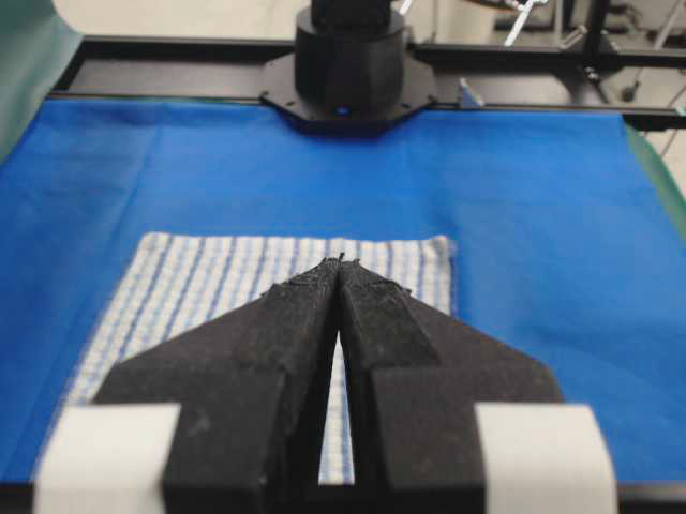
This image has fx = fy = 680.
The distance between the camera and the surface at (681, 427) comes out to 9 cm.
